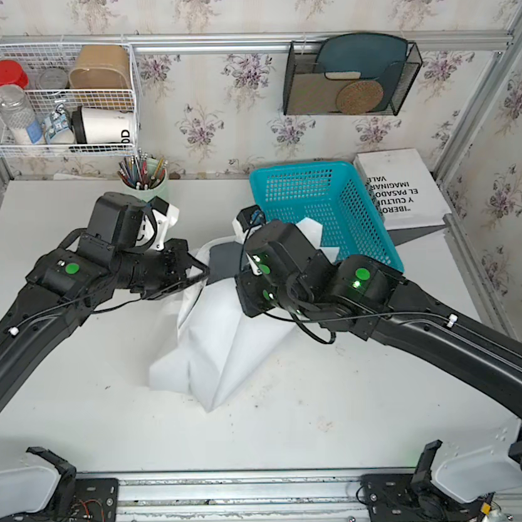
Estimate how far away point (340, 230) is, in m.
1.108
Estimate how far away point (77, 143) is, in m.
0.953
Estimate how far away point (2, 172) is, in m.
1.221
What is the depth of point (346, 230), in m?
1.107
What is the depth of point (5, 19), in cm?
95.0
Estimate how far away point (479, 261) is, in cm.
111.4
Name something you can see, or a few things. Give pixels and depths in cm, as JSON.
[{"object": "red lid jar", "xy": [4, 72], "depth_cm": 94.0}, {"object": "clear plastic bottle", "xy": [16, 116], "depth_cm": 93.3}, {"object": "teal plate in organizer", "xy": [366, 57], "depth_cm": 94.5}, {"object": "round cork coaster", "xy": [353, 97], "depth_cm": 99.3}, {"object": "white book with text", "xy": [406, 192], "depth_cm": 108.7}, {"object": "white cylindrical cup", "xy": [89, 126], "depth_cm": 93.8}]
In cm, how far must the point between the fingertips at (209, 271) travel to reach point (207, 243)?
4.7
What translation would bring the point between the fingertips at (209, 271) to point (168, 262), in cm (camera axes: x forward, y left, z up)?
-8.0, 5.8, 2.3
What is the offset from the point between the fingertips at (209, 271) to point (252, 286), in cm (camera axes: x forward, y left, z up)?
-8.9, -5.9, -1.1
